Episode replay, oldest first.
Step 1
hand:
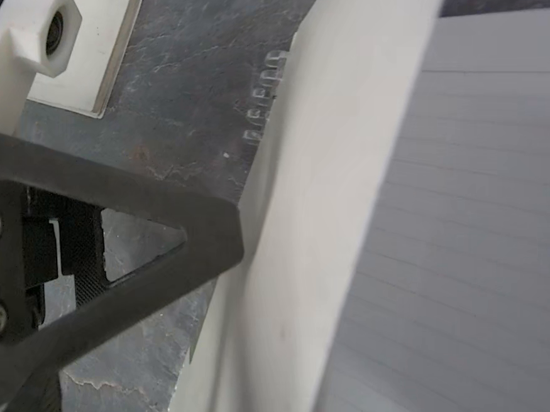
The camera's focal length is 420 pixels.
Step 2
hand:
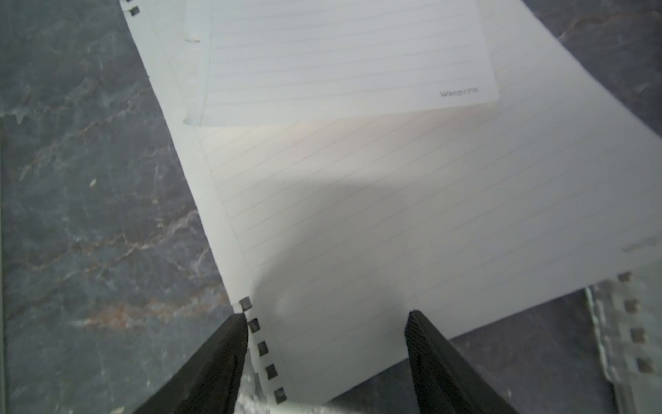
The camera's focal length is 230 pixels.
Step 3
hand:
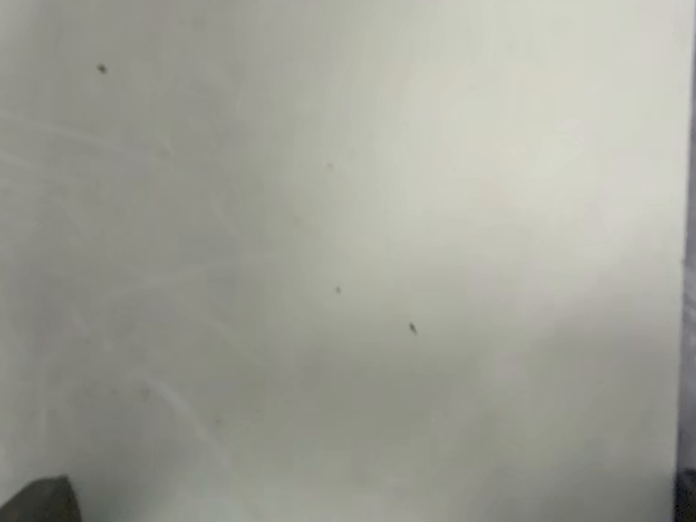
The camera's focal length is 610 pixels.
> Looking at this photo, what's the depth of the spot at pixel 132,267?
about 3.8 in
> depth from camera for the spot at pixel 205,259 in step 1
about 4.5 in
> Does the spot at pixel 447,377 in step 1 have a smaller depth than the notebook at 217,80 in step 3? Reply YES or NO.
NO
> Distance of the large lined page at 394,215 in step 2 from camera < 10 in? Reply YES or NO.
YES
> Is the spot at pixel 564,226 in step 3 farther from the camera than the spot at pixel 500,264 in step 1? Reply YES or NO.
NO
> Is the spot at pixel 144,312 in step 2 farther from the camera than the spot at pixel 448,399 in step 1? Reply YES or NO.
NO
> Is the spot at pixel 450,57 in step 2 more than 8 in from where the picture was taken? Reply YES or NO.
NO
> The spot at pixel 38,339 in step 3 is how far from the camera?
about 4.0 in
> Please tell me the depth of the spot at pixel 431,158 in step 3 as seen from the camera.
about 3.5 in
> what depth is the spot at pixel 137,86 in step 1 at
about 11.2 in
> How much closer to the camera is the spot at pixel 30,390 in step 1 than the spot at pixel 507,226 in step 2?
0.9 in
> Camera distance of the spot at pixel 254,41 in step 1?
about 9.1 in
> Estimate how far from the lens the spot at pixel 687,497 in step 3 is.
about 3.7 in
